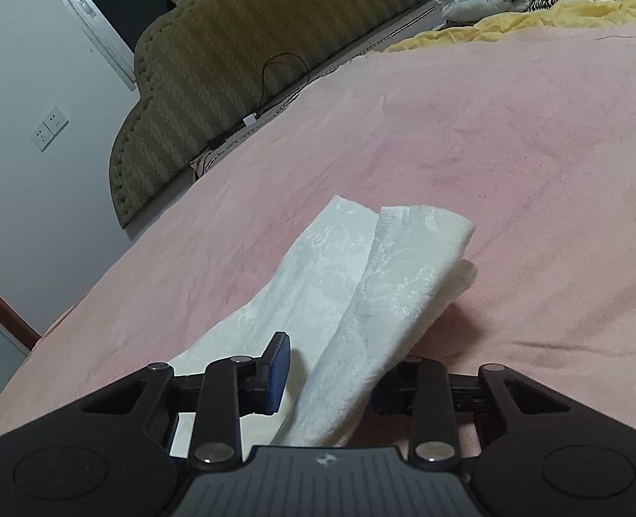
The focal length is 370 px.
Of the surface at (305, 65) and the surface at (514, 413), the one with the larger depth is the surface at (305, 65).
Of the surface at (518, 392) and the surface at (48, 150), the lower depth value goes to the surface at (518, 392).
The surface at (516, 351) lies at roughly 12.2 cm from the camera.
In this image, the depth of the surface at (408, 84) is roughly 39.9 cm.
